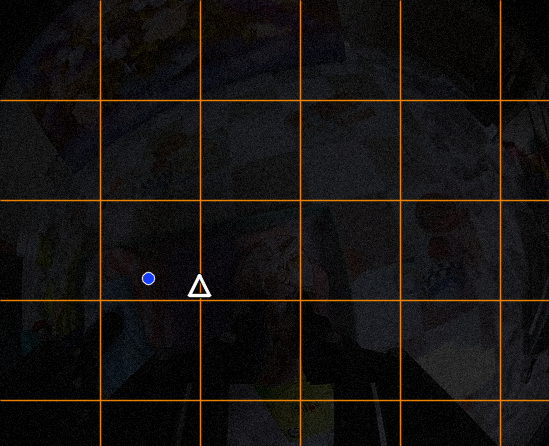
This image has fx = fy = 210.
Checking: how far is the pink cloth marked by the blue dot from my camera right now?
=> 15.2 cm
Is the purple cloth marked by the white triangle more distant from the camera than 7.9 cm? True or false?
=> true
